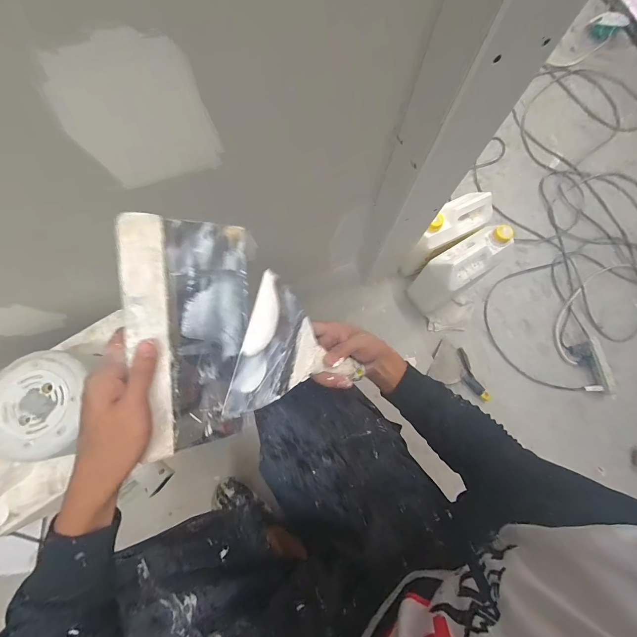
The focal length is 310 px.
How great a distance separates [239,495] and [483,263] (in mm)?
803

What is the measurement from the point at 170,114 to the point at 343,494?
51.3 centimetres

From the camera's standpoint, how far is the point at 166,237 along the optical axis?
11.99 inches

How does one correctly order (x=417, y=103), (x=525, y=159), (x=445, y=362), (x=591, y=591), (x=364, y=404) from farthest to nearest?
(x=525, y=159) > (x=445, y=362) > (x=364, y=404) > (x=417, y=103) > (x=591, y=591)

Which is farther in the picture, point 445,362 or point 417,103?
point 445,362

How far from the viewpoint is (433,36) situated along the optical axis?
0.33 meters

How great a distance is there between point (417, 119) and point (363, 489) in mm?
511

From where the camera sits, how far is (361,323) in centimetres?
87.5

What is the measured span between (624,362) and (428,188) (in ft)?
2.81

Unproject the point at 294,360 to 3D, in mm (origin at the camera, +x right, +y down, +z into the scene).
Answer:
(-29, 49, 357)

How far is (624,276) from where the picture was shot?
35.86 inches

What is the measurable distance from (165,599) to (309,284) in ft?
2.10

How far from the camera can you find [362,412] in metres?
0.51

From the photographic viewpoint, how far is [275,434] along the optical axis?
0.51 meters

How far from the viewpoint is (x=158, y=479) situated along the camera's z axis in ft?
1.60

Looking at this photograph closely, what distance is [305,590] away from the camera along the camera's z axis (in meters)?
0.41

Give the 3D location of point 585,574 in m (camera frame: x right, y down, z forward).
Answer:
(0.176, 0.169, 0.202)

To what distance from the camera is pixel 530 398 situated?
864mm

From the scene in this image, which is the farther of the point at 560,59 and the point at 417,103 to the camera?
the point at 560,59

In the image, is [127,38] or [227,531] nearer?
[127,38]

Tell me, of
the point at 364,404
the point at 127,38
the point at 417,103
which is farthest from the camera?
the point at 364,404

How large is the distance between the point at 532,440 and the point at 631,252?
64.8 cm

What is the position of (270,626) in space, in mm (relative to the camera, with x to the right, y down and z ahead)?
(-59, 375, 372)
